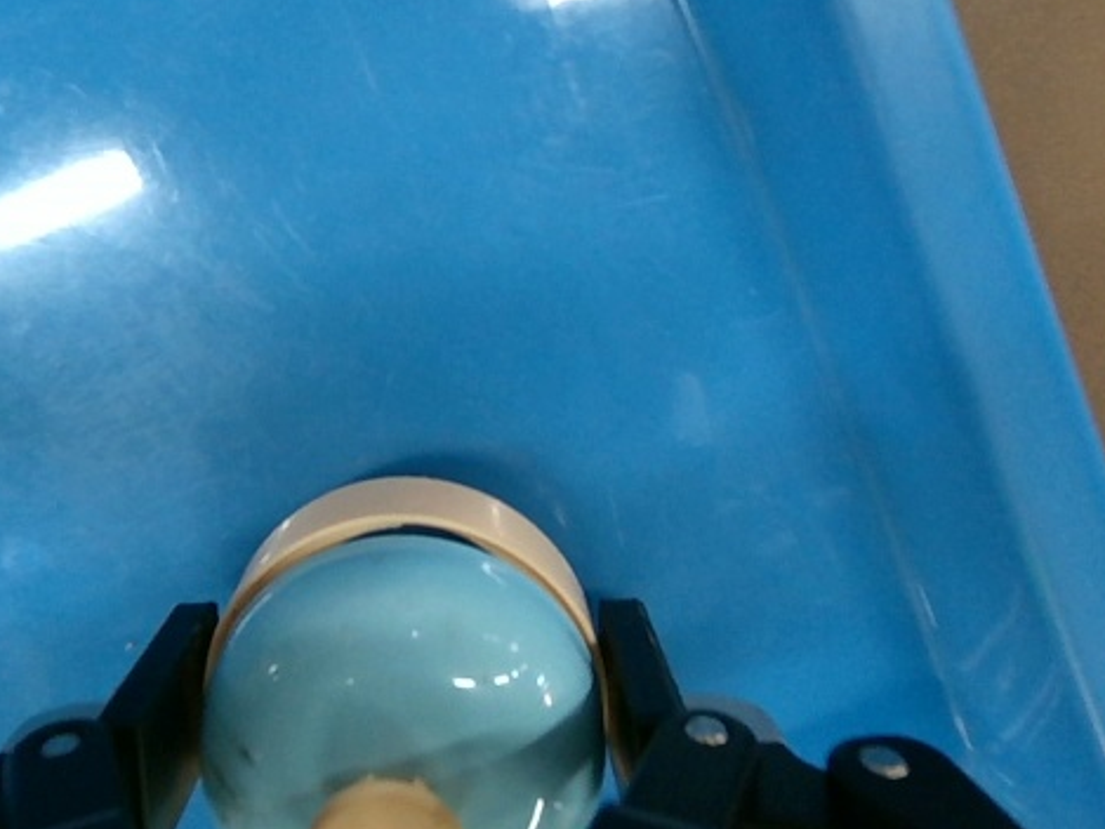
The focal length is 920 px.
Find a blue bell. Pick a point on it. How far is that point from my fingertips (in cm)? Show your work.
Where the fingertips would meet: pixel (406, 637), depth ≈ 16.4 cm
Blue bell: pixel (406, 681), depth ≈ 11.6 cm
Forward = object depth - fingertip depth = 11.6 - 16.4 = -4.8 cm
Right of the fingertips ≈ 0.3 cm
Down from the fingertips ≈ -1.2 cm
Distance = sqrt(forward^2 + right^2 + down^2) = sqrt((-4.8)^2 + 0.3^2 + (-1.2)^2) = 5.0 cm
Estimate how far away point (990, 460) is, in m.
0.126
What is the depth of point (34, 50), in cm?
14.7
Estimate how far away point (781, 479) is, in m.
0.155
